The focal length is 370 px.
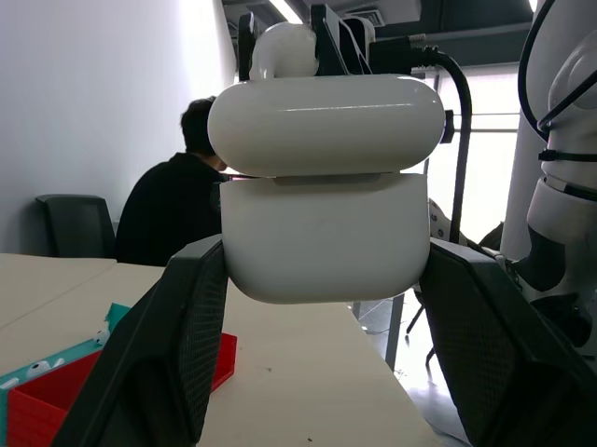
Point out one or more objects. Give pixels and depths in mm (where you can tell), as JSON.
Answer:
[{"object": "case", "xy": [326, 224], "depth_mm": 87}, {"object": "person", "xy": [172, 214]}]

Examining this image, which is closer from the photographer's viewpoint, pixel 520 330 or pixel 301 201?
pixel 520 330

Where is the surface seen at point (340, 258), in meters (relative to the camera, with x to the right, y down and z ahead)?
(0.010, 0.008, 0.086)

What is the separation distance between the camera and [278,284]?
87 millimetres

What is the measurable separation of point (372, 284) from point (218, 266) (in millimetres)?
36

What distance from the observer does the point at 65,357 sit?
351 mm

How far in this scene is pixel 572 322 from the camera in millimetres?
274

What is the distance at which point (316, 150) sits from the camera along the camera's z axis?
76mm

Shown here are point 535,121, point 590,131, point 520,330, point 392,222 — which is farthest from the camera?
point 535,121

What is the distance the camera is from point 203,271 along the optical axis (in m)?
0.075

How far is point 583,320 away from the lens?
0.272 m

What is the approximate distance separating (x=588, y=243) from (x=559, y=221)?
2.4 centimetres

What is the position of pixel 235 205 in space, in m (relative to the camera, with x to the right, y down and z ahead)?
(-0.015, -0.005, 0.088)

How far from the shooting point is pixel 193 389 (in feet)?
0.221

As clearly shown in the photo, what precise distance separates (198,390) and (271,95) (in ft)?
0.197

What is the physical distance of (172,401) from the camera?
0.204 feet

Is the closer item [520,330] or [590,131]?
[520,330]

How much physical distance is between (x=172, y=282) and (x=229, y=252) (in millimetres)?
20
